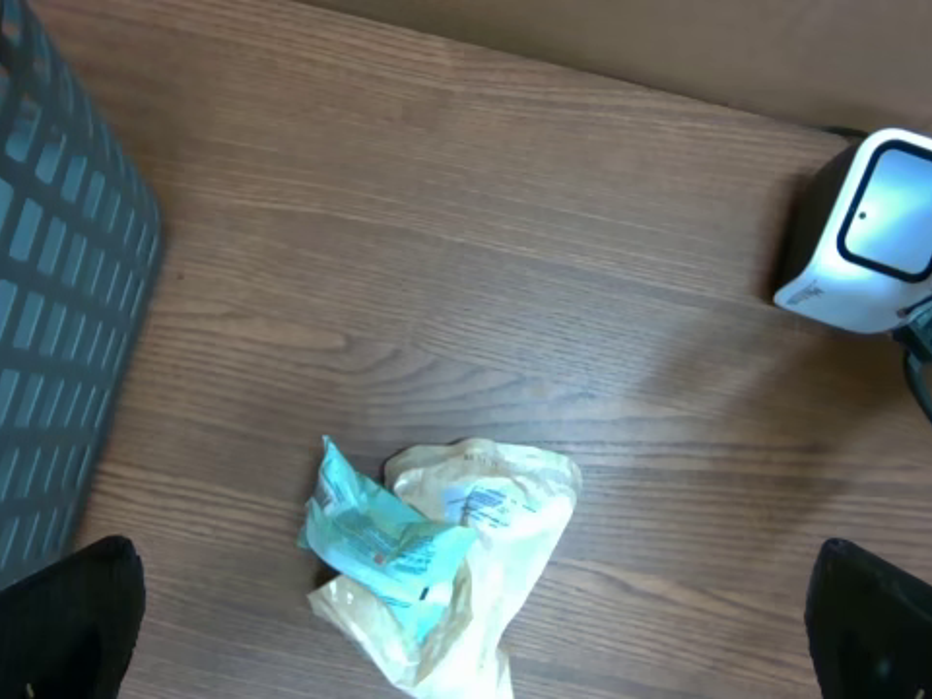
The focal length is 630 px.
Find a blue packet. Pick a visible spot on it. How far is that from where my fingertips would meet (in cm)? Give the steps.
Where the fingertips would meet: pixel (461, 574), depth ≈ 9.5 cm
Blue packet: pixel (400, 552), depth ≈ 37.1 cm
Ahead = object depth - fingertip depth = 37.1 - 9.5 = 27.6 cm
Right of the fingertips ≈ -3.8 cm
Down from the fingertips ≈ 8.4 cm
Total distance = sqrt(ahead^2 + right^2 + down^2) = sqrt(27.6^2 + (-3.8)^2 + 8.4^2) = 29.1 cm
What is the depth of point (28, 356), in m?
0.304
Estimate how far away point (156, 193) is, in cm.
46.8
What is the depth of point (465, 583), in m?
0.388
